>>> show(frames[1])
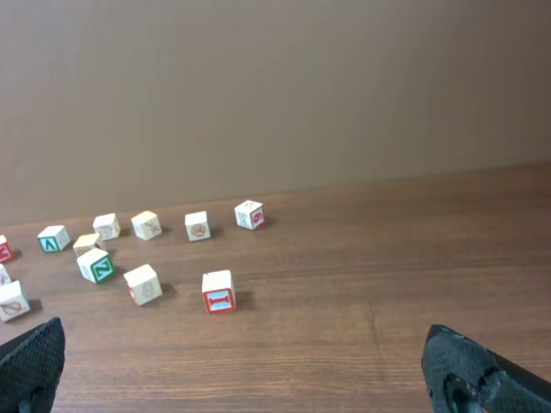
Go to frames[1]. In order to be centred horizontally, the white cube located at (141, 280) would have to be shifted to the right.
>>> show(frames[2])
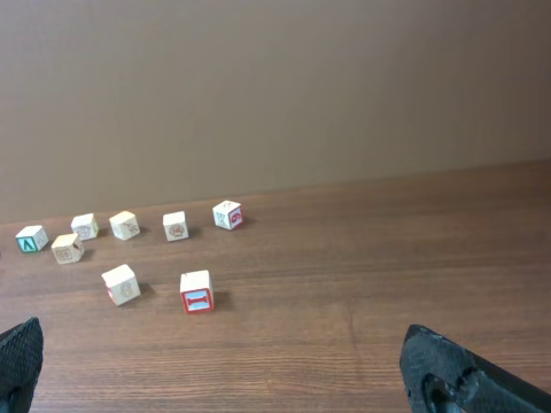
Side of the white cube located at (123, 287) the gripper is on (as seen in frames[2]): right
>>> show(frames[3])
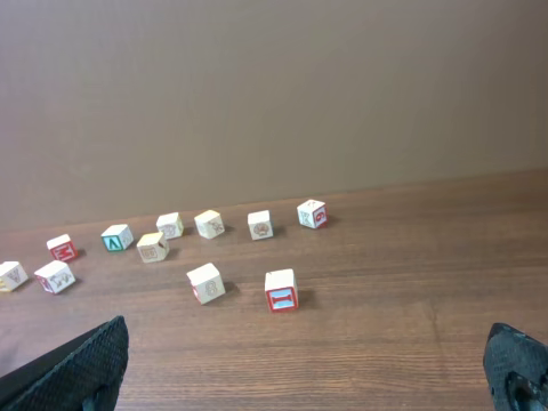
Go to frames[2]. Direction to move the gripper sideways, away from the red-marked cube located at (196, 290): right.
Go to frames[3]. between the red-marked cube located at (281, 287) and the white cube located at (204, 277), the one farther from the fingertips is the white cube.
